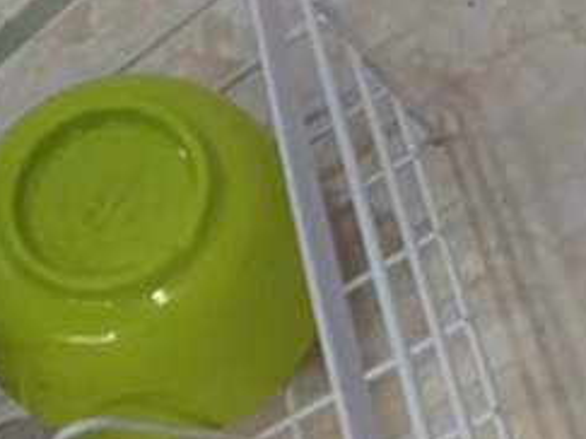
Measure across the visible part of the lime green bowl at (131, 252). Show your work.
Actual size ≈ 9.8 cm
Edges: (93, 82), (163, 422)
Size in pixels = √((163 - 93)² + (422 - 82)²) = 347 px
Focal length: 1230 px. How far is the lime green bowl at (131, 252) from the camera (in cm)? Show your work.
Depth = focal length · actual size / size in pixels = 1230 · 9.8 / 347 = 34.7 cm
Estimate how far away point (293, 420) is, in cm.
37.9
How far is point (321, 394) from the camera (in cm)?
38.2
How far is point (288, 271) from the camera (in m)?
0.334
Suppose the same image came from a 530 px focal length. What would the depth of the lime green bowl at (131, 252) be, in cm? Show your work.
Depth = focal length · actual size / size in pixels = 530 · 9.8 / 347 = 15.0 cm
